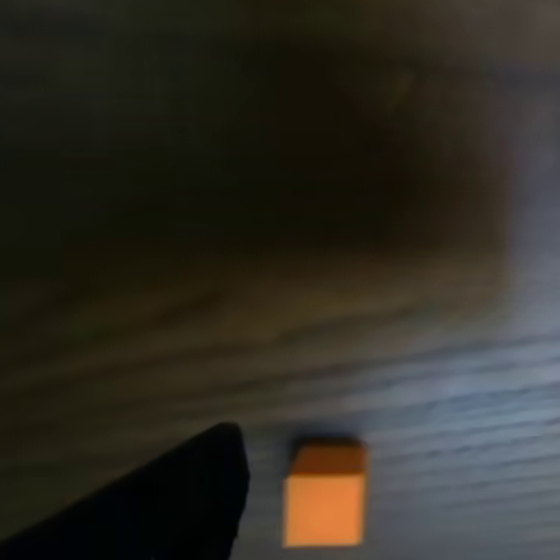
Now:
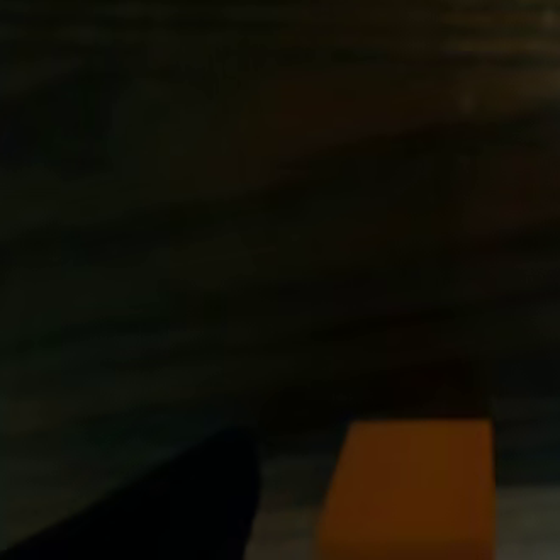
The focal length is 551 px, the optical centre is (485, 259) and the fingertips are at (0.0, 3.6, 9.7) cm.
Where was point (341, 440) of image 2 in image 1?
[298, 448]
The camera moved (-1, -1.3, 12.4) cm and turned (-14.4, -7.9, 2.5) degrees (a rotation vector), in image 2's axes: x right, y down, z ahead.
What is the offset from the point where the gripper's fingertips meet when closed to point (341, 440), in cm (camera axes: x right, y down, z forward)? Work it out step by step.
In image 1: (298, 448)
Lens distortion: small
Corrected for the turn = (298, 448) rotated by (14.4, 7.9, -2.5) degrees = (392, 304)
Parallax in y = 304 - 440 = -136 px
Pixels from centre = 304 - 259 = 45 px
Depth = (focal length × move down - pixels from centre × move ahead) / parallax = (551 × (-1.3) - 45 × 12.4) / (-136) = (-716.3 - 558) / (-136) = -1274.3 / (-136) = 9.4 cm
Right of the camera = (x - centre x) × depth / focal length = (341 - 485) × 9.4 / 551 = -2.5 cm
Down from the camera = (y - centre y) × depth / focal length = (440 - 259) × 9.4 / 551 = 3.1 cm
Offset = (right, down, depth) - fingertips = (-2.5, 3.1, 9.4) - (0.0, 3.6, 9.7) = (-2.5, -0.5, -0.3) cm
Between the fingers? maybe
